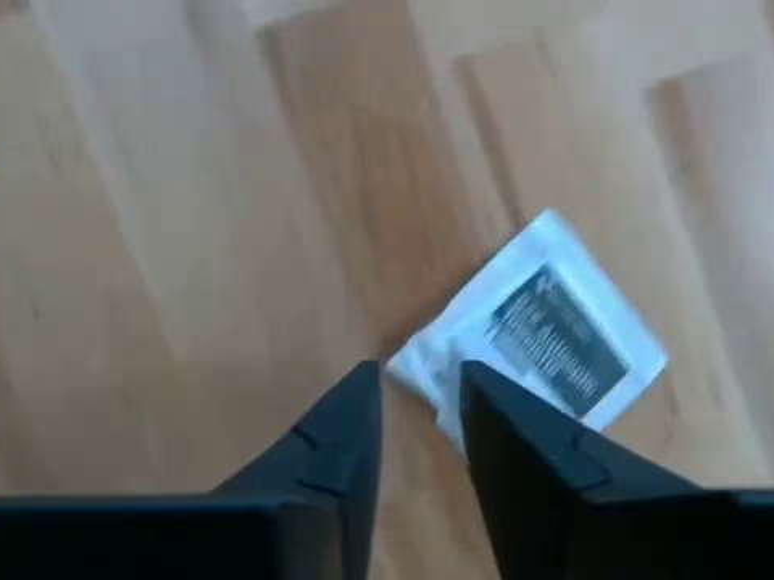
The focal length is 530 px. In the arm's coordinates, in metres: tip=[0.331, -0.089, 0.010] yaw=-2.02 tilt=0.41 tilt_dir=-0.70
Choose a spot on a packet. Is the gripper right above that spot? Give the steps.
Packet: at (553, 331)
Going straight down, the gripper lands at: (407, 369)
Gap right in the picture ≈ 0.039 m
Gap up in the picture ≈ 0.010 m
Picture right, in the arm's axes = (cos(yaw), sin(yaw)) = (cos(-2.02), sin(-2.02)) = (-0.434, -0.901)
Picture up, in the arm's axes = (-sin(yaw), cos(yaw)) = (0.901, -0.434)
Move = gap right × picture right + gap up × picture up = 0.039 × (-0.434, -0.901) + 0.010 × (0.901, -0.434) = (-0.008, -0.039) m
New position = tip + move = (0.331, -0.089) + (-0.008, -0.039) = (0.323, -0.128) m
Length of the move = √((-0.008)² + (-0.039)²) = 0.040 m
Lined up (within 0.02 m)? 0.040 ≥ 0.02, so no
